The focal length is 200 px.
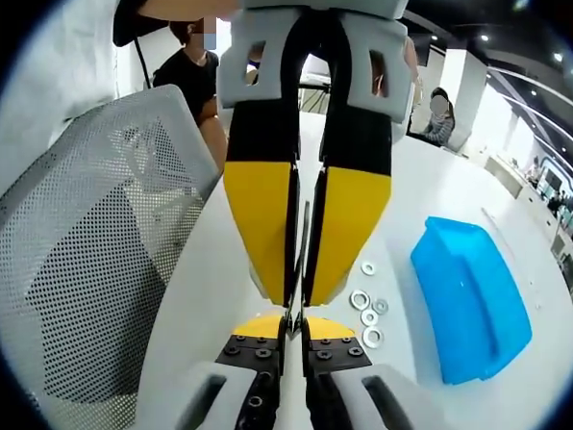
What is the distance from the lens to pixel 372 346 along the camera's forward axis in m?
0.123

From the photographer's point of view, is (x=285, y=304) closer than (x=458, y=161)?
Yes

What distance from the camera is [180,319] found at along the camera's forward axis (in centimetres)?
12.9

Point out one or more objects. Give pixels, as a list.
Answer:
- blue container (467, 297)

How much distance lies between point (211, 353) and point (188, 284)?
64 millimetres

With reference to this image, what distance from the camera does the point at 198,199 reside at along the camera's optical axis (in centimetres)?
26.1

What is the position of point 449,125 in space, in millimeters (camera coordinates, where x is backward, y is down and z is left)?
(-1428, -949, -1640)

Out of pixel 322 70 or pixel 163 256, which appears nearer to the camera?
pixel 163 256

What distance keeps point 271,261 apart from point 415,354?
16.0cm

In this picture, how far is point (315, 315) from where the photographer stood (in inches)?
5.74

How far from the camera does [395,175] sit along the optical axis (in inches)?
14.05

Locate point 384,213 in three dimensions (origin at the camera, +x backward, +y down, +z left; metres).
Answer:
(-0.257, -0.004, -0.134)

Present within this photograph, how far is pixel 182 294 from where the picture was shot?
0.145 meters

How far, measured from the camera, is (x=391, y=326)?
13.7 cm

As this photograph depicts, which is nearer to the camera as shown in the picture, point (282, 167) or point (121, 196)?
point (282, 167)

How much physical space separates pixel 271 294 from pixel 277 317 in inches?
2.03

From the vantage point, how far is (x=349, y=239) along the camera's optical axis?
0.059 metres

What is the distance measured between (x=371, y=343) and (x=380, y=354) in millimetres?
12
